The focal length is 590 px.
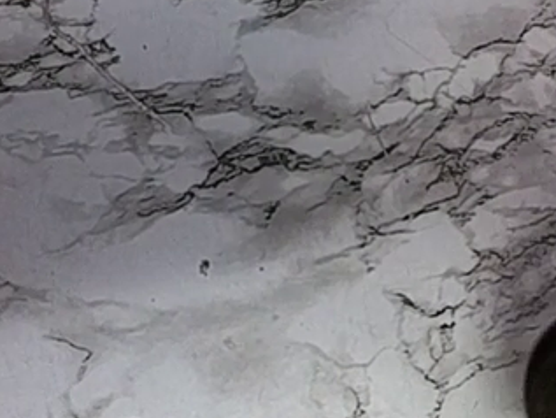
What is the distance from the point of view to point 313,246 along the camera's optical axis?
0.220m

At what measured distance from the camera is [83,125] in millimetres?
204

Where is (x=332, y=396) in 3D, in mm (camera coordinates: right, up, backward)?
(19, -70, -215)

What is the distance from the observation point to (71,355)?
0.195 m

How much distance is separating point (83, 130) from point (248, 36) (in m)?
0.072

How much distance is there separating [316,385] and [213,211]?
0.242 feet

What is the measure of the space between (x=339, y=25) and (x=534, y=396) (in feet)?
0.554

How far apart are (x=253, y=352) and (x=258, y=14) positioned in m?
0.127

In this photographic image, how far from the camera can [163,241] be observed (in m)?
0.207

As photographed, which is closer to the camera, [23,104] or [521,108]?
[23,104]

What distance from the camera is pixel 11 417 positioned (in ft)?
0.613

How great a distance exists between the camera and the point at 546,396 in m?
0.203

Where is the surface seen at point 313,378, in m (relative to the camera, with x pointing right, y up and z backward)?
(0.012, -0.063, -0.214)

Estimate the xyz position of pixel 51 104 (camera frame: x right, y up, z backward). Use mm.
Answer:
(-82, 35, -202)

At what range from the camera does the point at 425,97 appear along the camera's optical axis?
0.239 meters

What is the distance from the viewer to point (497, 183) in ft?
0.798

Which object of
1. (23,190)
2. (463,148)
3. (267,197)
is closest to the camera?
(23,190)

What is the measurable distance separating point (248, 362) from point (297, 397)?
0.023 m

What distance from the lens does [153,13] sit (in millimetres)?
214

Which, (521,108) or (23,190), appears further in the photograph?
(521,108)

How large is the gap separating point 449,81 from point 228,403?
0.159 meters

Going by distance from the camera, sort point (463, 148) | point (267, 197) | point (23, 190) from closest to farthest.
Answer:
1. point (23, 190)
2. point (267, 197)
3. point (463, 148)

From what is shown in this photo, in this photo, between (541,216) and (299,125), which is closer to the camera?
(299,125)
